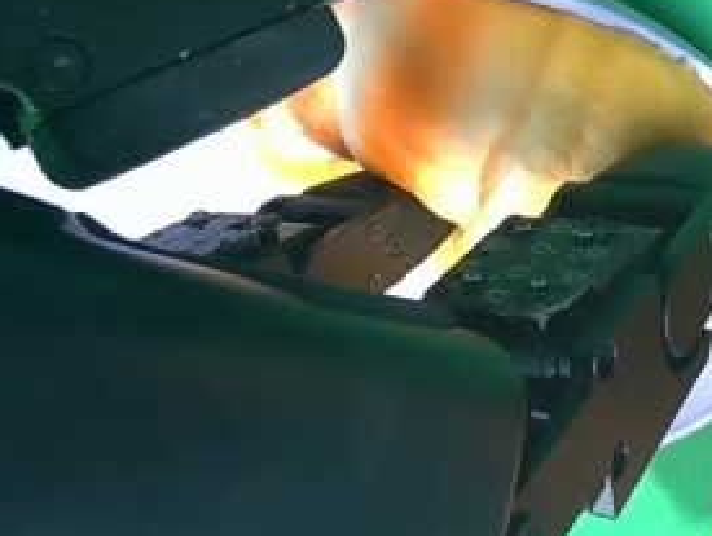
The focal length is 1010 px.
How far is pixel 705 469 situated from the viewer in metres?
0.322

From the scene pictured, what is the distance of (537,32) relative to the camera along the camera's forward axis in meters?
0.168

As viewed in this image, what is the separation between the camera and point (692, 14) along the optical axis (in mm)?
187

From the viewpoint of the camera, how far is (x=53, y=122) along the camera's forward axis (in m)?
0.076

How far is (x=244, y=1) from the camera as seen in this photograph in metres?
0.080

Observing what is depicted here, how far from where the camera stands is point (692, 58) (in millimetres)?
179
